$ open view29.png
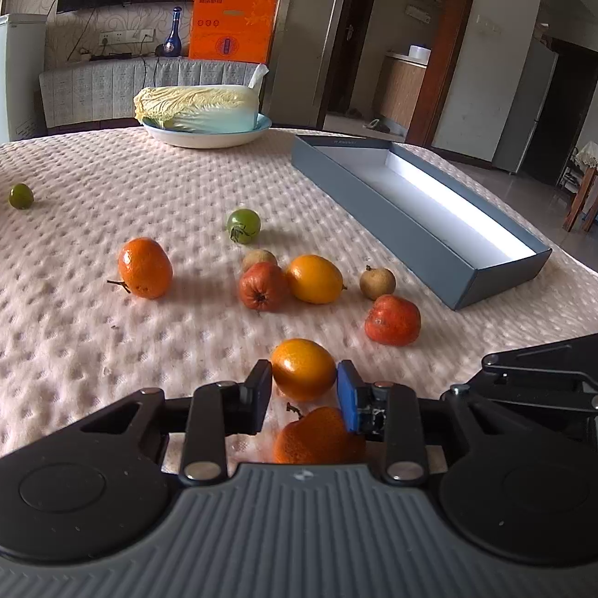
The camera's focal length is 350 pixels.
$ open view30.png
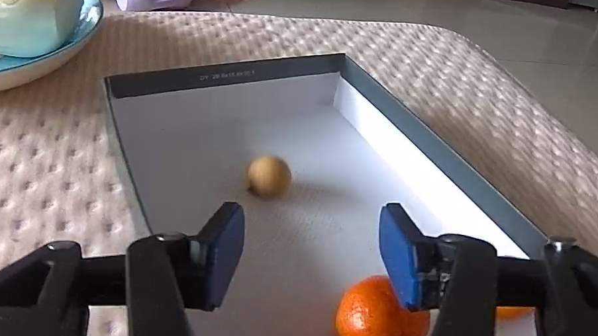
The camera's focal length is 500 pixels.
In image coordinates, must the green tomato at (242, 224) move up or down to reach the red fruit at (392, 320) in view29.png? down
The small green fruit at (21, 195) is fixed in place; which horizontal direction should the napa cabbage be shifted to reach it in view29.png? left
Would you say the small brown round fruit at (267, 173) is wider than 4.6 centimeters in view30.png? no
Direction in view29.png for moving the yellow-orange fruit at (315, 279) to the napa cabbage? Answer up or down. up
